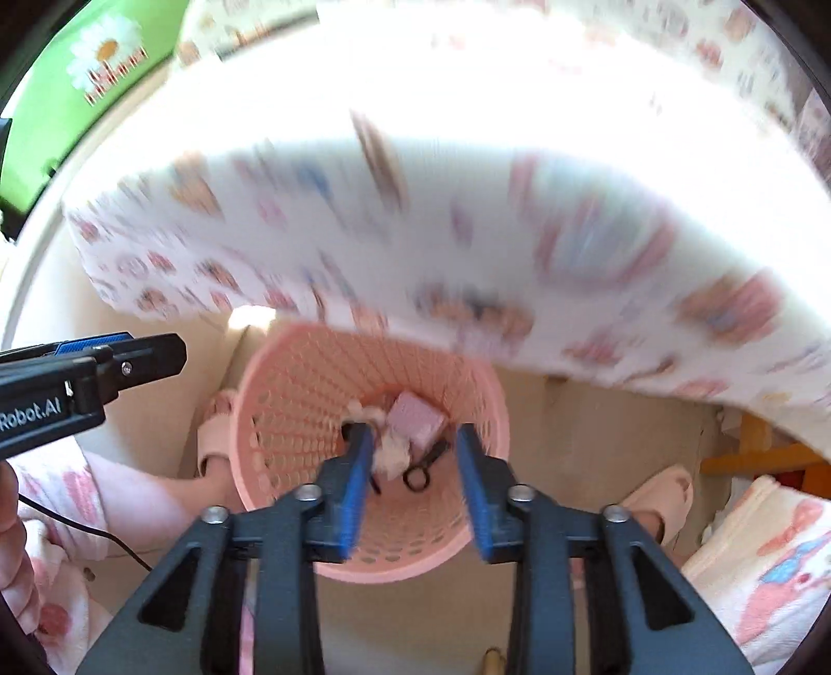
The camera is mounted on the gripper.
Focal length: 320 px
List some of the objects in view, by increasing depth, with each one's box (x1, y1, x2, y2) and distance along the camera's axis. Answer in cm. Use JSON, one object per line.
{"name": "pink plastic basket", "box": [231, 324, 509, 583], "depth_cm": 32.8}
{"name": "pink sandal", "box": [197, 389, 237, 477], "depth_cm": 39.7}
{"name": "black scissors", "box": [403, 438, 450, 493], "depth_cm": 42.5}
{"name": "pink sponge", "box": [387, 391, 447, 461], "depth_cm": 42.6}

